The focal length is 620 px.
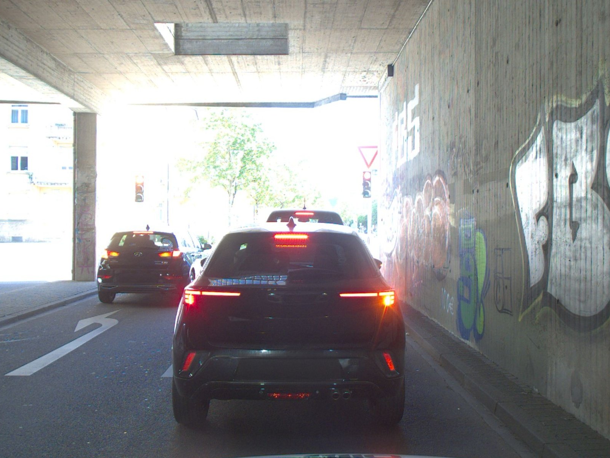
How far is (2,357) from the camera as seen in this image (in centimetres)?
716

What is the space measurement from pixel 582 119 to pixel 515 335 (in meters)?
2.30

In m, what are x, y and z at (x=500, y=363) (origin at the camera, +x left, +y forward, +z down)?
(-2.07, 6.48, 1.35)

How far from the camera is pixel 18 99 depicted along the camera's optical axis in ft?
55.8

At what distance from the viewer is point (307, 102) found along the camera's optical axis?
1760cm

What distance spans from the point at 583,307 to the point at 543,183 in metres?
1.24

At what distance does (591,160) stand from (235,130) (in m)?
51.8

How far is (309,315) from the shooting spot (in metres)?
4.28

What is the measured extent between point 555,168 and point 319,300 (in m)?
2.44

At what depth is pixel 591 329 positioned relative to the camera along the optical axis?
459 cm

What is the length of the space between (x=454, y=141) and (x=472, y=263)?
1.80 m

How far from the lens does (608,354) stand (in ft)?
14.2

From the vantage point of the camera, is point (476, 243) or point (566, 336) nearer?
point (566, 336)

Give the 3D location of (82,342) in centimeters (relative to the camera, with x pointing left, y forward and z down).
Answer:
(287, 802, 139)

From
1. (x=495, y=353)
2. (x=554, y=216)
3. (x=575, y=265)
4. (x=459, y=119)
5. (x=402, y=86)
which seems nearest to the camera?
(x=575, y=265)

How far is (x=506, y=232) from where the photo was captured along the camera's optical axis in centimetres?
642

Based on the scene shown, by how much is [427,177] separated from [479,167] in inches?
116

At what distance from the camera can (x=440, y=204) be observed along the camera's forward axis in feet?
30.5

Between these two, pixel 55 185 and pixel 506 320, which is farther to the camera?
pixel 55 185

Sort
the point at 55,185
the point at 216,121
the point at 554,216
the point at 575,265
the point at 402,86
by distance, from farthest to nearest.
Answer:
the point at 216,121 > the point at 55,185 > the point at 402,86 > the point at 554,216 > the point at 575,265

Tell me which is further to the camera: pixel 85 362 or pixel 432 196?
pixel 432 196

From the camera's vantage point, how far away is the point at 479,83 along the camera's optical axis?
7320 mm

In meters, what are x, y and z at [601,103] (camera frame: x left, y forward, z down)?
(-2.15, 4.43, -0.87)
